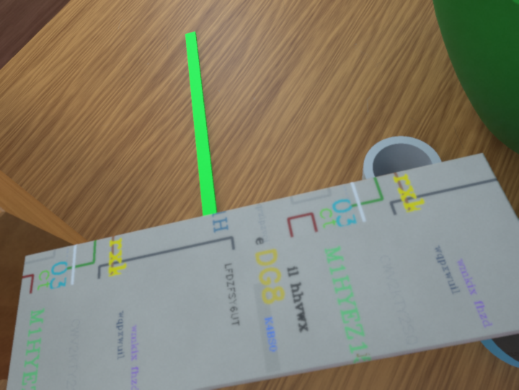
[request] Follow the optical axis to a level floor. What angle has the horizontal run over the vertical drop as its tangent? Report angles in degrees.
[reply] 28 degrees
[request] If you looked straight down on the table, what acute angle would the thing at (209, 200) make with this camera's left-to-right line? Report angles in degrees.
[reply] 81 degrees
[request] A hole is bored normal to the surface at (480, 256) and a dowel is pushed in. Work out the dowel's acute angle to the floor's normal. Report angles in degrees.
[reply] 0 degrees
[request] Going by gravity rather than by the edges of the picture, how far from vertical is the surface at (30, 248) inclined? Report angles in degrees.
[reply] 0 degrees
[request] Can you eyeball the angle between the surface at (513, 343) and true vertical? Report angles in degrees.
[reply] 0 degrees
